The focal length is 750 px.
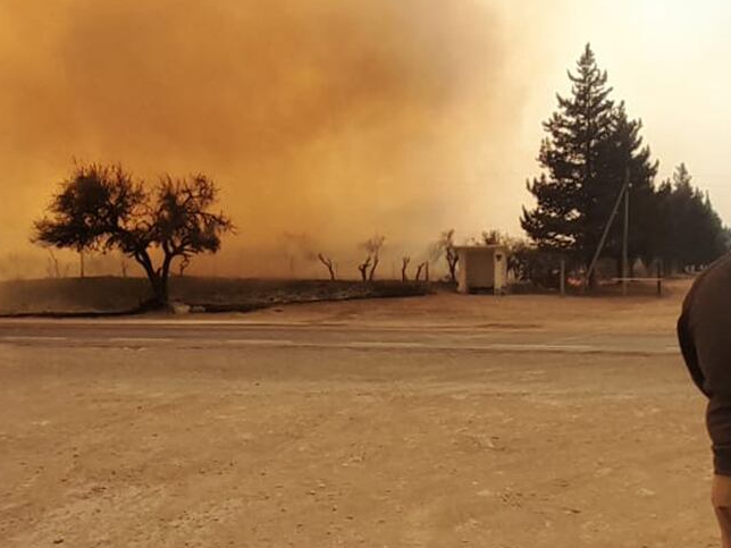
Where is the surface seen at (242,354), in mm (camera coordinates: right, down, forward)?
(-2205, 1435, 13156)

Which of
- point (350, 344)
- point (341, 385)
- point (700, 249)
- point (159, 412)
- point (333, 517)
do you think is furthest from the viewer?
point (700, 249)

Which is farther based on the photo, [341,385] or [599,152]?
[599,152]

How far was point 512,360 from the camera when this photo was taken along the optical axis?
12.5 m

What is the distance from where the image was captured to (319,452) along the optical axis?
6393 mm

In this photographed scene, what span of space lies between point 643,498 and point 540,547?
1.23m

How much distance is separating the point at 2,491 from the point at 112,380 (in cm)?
497

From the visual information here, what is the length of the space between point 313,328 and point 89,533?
53.5 feet

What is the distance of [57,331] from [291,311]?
1239 cm

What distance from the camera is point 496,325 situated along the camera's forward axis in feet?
74.8

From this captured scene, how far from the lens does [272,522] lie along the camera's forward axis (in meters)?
4.69

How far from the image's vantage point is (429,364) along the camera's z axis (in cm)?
1193

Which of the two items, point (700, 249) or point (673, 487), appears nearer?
point (673, 487)

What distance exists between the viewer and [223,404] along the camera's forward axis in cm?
848

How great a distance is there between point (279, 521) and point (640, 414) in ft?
15.0

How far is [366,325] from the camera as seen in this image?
22598mm

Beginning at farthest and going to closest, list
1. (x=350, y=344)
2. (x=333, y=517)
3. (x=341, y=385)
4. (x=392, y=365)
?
(x=350, y=344) > (x=392, y=365) > (x=341, y=385) > (x=333, y=517)

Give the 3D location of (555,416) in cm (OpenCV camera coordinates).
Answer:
(188, 144, 774)

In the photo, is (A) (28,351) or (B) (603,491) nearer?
(B) (603,491)

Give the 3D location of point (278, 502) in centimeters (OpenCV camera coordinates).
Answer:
(-60, 155, 508)

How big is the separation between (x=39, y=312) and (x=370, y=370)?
26.0 metres

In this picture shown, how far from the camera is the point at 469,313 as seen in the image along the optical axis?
28.0m

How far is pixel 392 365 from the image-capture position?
38.9 feet
